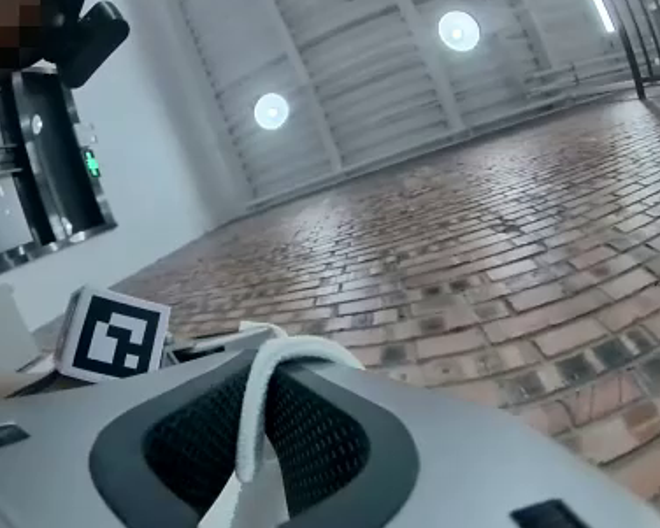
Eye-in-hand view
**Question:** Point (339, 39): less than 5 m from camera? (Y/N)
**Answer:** Y

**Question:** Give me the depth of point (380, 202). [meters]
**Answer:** Close to 1.61 m.

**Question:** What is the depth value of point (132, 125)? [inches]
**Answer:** Around 93 in.

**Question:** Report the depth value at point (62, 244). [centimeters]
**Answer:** It's about 153 cm away.

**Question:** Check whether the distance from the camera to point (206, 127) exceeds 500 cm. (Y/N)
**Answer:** N

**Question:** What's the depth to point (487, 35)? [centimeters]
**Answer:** That's 286 cm.

